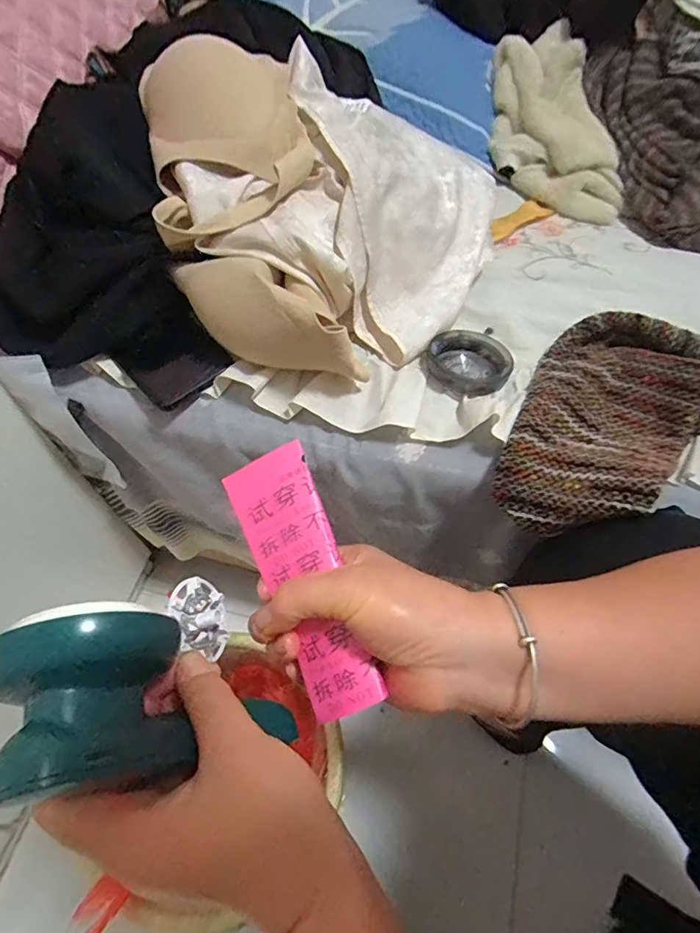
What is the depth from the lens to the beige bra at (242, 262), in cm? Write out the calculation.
Edges: (227, 39), (269, 368)
Physical size parallel to the image plane: about 27.4 cm
Apparent size = sqrt((269 - 227)^2 + (368 - 39)^2) = 332 px
Focal length: about 520 px
Distance = focal length * physical size / apparent size = 520 * 27.4 / 332 = 42.9 cm
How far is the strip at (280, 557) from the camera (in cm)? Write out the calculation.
Edges: (261, 456), (362, 712)
Physical size parallel to the image plane: about 14.7 cm
Apparent size = sqrt((362 - 261)^2 + (712 - 456)^2) = 275 px
Distance = focal length * physical size / apparent size = 520 * 14.7 / 275 = 27.8 cm
